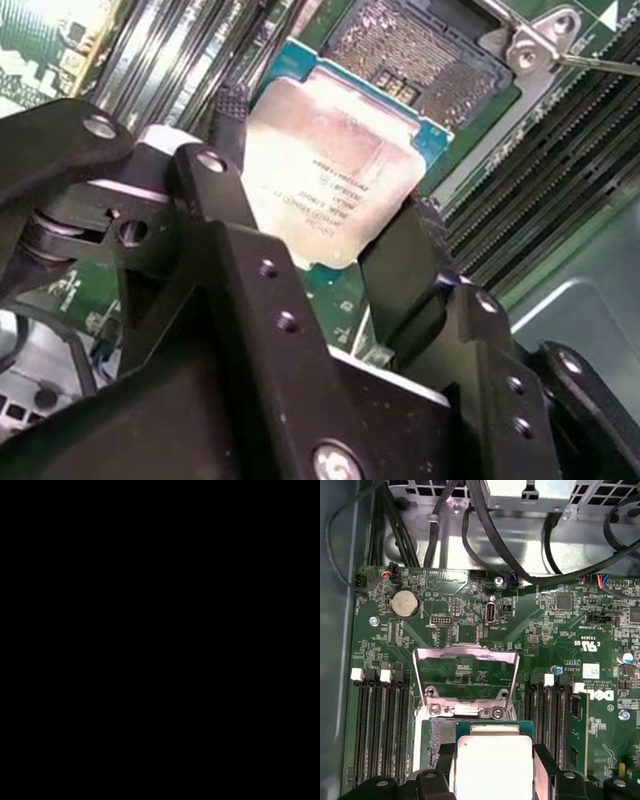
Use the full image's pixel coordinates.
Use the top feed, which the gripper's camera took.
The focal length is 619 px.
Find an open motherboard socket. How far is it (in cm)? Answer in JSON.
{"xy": [419, 42], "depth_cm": 17.5}
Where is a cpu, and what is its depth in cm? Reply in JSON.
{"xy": [336, 179], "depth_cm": 14.5}
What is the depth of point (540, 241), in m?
0.211
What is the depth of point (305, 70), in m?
0.139
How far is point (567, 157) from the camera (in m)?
0.192
